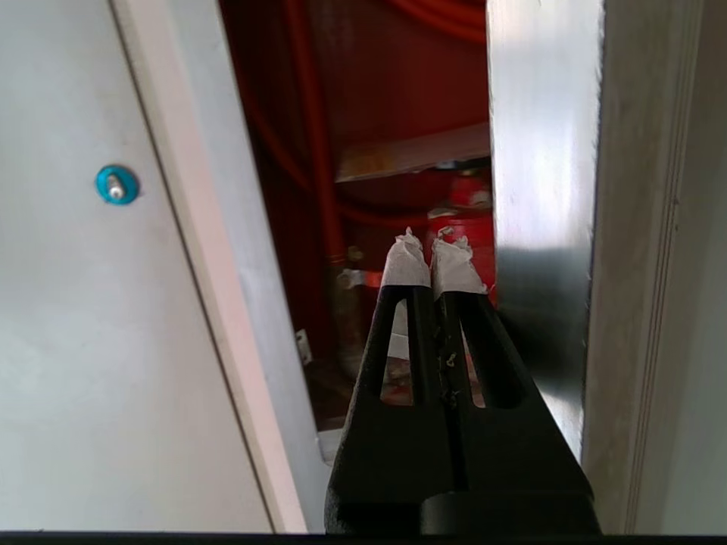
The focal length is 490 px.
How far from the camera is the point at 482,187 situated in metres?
0.50

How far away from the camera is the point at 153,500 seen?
0.81 metres

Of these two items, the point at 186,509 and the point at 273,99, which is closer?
the point at 273,99

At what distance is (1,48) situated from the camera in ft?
1.84

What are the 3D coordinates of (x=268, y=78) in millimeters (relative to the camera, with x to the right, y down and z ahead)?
(-95, -197, 502)

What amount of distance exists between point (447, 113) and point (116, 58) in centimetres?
38.1

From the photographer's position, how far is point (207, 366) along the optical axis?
2.393 ft

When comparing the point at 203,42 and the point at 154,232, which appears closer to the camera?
the point at 203,42

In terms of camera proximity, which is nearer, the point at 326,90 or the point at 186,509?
the point at 326,90

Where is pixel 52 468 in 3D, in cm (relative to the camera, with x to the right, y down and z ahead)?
(-48.2, 30.5, 78.1)

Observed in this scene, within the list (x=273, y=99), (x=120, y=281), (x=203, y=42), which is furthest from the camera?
(x=120, y=281)

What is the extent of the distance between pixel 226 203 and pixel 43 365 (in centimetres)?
49.0

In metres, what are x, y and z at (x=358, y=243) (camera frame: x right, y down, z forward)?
(-0.004, -0.033, 0.553)

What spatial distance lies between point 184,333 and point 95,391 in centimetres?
16.7

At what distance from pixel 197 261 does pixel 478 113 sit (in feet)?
1.33

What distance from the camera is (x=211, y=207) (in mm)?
609

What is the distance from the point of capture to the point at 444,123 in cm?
55.3

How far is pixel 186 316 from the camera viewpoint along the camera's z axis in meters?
0.70

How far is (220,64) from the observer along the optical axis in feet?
1.23

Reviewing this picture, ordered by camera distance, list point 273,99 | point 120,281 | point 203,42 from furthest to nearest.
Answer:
point 120,281 → point 273,99 → point 203,42

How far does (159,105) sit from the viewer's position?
0.58m

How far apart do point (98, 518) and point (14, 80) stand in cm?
67.4

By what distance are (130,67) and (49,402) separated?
1.622 feet
